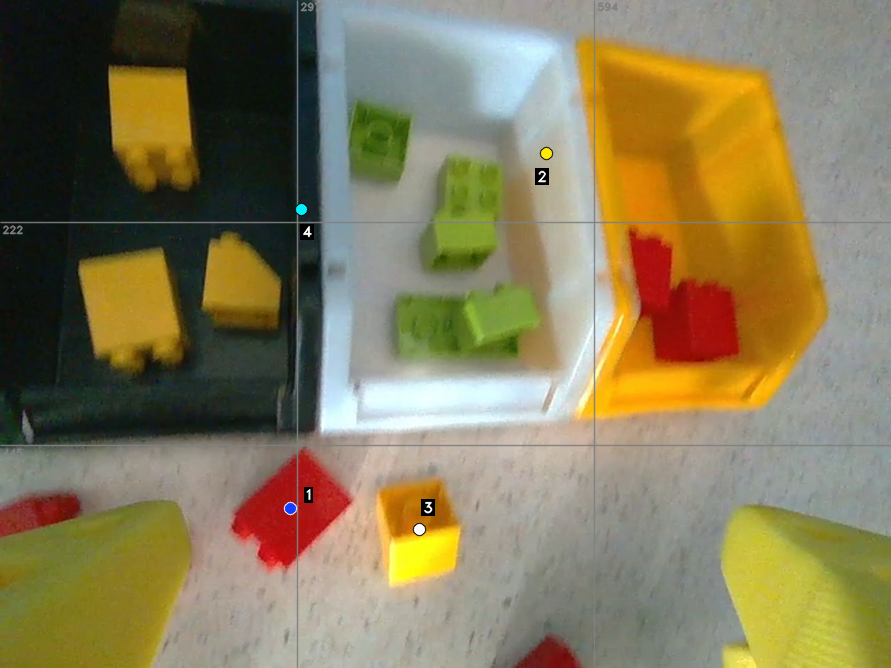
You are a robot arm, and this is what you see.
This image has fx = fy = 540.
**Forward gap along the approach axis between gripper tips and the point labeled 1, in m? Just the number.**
0.095

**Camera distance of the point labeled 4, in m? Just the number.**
0.202

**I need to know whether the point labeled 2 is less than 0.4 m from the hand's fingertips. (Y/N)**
Y

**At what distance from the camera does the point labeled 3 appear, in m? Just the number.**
0.235

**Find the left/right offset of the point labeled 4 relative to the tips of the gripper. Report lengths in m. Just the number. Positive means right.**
-0.058

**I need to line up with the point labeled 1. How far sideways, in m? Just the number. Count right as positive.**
-0.066

